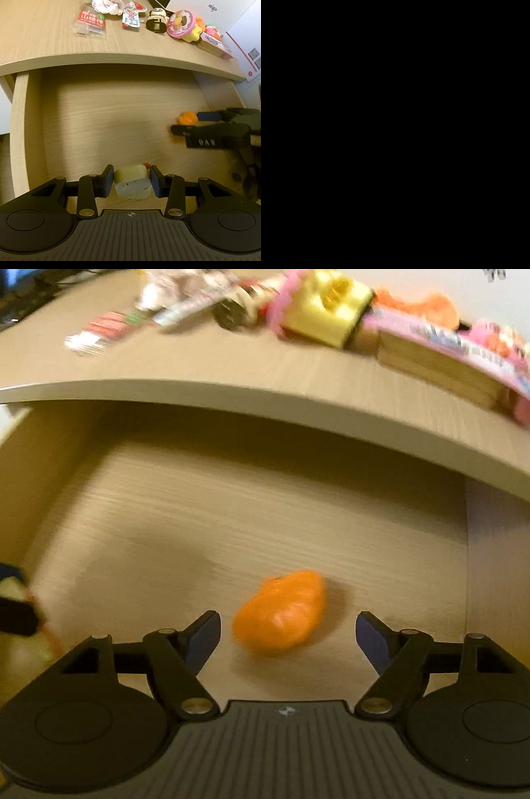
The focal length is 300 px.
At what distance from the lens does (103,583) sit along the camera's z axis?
20.8cm

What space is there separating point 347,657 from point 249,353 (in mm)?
194

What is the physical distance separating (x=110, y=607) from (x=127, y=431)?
0.597ft

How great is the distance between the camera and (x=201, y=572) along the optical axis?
0.211 metres

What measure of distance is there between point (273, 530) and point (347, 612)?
8.0 centimetres

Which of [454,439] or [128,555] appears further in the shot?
[128,555]

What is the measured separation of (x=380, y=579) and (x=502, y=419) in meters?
0.138

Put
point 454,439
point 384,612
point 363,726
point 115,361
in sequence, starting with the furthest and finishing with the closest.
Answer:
1. point 384,612
2. point 115,361
3. point 454,439
4. point 363,726

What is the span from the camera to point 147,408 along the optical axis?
300 millimetres

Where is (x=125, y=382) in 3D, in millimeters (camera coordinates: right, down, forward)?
(-81, -87, 145)

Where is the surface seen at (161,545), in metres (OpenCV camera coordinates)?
(-0.079, 0.008, 0.221)

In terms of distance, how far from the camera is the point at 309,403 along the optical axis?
5.05 inches

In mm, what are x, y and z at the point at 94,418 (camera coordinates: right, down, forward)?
(-166, -112, 242)

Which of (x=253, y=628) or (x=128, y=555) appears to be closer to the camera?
(x=253, y=628)

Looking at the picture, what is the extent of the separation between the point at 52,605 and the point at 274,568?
0.614 feet

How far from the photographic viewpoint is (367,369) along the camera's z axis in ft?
0.444

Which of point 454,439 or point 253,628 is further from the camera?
point 253,628

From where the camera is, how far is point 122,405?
27.0 centimetres

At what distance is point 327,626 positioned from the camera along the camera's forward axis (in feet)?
0.628

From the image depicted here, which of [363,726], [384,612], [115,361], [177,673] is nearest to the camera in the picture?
[363,726]

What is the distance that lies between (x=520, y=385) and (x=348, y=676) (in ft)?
0.676

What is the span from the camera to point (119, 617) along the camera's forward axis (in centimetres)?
19.7

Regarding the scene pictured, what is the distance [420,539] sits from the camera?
218 mm
